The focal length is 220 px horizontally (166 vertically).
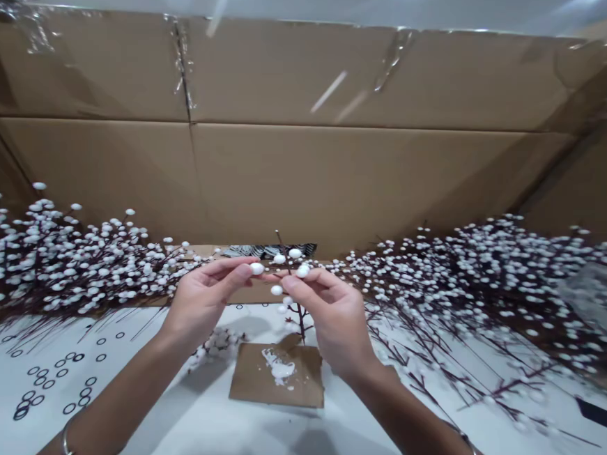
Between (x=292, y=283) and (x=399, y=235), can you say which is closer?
(x=292, y=283)

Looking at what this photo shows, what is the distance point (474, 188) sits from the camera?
1.969 ft

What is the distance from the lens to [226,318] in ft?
1.348

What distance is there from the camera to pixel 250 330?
1.310ft

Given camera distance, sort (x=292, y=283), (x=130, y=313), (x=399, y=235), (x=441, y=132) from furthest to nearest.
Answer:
(x=399, y=235)
(x=441, y=132)
(x=130, y=313)
(x=292, y=283)

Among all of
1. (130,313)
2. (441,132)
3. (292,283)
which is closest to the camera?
(292,283)

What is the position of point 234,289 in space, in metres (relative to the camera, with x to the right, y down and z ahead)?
(-0.070, 0.083, 0.211)

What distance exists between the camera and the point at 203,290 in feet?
0.664

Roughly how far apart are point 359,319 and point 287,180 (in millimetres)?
383

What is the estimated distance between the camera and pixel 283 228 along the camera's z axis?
1.844 feet

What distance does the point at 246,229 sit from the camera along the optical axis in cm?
54.5

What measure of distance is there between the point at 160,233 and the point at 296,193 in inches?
14.06

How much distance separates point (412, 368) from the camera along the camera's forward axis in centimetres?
38.6

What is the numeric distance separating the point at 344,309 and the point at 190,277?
15.7 centimetres

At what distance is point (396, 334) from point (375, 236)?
11.81 inches

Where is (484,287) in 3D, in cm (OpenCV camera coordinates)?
(36.4, 16.7, 53.3)

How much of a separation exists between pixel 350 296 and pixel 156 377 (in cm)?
19.8

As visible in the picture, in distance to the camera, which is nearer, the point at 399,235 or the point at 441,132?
the point at 441,132

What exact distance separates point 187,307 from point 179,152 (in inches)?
15.22

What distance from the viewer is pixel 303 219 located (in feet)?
1.840

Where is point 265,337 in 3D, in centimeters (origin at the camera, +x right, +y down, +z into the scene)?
(-7.3, 26.8, 39.3)

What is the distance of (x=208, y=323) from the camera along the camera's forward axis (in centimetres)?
20.0
